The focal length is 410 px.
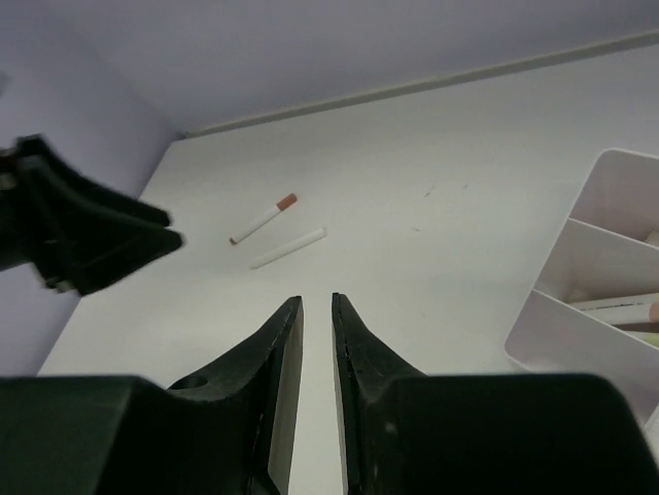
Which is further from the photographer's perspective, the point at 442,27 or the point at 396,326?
the point at 442,27

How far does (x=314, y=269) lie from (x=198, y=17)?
48.0 cm

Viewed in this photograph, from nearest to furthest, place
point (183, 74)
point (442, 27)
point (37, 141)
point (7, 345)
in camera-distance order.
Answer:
point (37, 141)
point (442, 27)
point (7, 345)
point (183, 74)

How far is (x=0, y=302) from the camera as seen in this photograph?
682 mm

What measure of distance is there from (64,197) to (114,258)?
54 mm

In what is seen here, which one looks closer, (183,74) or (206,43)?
(206,43)

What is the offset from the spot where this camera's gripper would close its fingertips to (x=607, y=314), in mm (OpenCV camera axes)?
(197, 25, 132)

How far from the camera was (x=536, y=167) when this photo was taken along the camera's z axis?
44.2cm

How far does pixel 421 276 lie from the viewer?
441 millimetres

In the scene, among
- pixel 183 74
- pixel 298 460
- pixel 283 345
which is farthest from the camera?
pixel 183 74

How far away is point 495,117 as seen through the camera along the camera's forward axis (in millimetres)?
507

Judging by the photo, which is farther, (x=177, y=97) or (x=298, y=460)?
(x=177, y=97)

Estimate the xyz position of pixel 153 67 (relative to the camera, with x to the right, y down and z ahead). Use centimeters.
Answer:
(-35.0, -36.0, 79.4)

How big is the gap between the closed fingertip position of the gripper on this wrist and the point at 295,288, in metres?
0.374

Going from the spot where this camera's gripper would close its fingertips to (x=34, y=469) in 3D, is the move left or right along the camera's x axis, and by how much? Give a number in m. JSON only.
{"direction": "left", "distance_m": 0.017}

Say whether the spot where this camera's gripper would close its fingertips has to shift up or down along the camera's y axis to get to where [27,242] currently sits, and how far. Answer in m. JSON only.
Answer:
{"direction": "up", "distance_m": 0.024}

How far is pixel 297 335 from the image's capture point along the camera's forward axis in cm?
12.1

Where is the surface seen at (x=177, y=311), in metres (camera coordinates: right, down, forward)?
(-0.230, 0.092, 0.607)

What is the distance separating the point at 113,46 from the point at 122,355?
582 millimetres

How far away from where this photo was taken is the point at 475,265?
41.8 centimetres

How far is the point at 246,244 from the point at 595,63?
50.7cm

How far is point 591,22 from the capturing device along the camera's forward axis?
19.51 inches

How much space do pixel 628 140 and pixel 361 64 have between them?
1.332 feet

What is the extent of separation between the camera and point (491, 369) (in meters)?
0.359

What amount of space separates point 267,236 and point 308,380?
0.769 ft

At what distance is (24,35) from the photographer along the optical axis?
684 mm

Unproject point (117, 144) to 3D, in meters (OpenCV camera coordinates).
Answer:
(-0.437, -0.216, 0.827)
